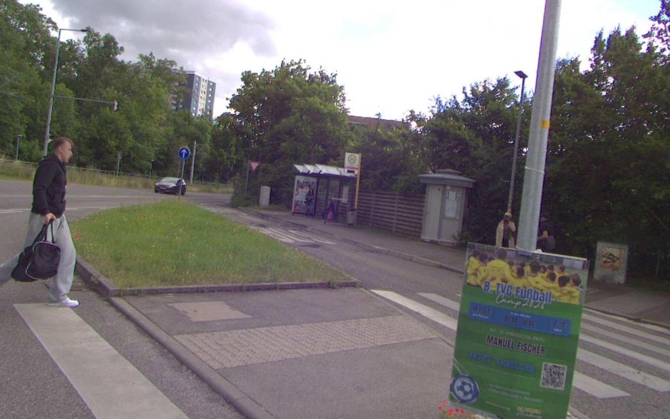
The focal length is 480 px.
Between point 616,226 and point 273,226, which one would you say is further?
point 273,226

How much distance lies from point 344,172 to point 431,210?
8985mm

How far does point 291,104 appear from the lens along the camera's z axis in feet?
115

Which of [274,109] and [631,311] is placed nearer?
[631,311]

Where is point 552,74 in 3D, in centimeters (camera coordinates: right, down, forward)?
(129, -77, 283)

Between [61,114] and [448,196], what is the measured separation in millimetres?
67978

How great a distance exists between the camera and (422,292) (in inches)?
367

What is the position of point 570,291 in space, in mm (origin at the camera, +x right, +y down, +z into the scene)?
(1384, 465, 2842)

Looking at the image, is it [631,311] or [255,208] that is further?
[255,208]

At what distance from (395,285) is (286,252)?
7.76ft

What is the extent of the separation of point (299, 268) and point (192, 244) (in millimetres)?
2574

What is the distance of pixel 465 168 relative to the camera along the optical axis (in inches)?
778

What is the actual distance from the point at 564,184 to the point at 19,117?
57.9 m

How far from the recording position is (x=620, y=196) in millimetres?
15550

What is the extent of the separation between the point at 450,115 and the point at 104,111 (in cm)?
6477

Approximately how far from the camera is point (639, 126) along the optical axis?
13025 millimetres

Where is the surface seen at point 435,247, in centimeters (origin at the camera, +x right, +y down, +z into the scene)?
(351, 129, 1692)

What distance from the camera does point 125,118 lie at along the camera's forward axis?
241 feet

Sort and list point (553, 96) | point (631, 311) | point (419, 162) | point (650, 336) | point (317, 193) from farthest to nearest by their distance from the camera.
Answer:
point (317, 193) → point (419, 162) → point (631, 311) → point (650, 336) → point (553, 96)

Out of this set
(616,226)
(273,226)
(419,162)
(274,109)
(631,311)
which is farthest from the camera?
(274,109)

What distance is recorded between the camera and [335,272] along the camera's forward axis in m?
8.82

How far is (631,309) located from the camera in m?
10.7

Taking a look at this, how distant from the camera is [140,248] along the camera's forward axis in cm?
850
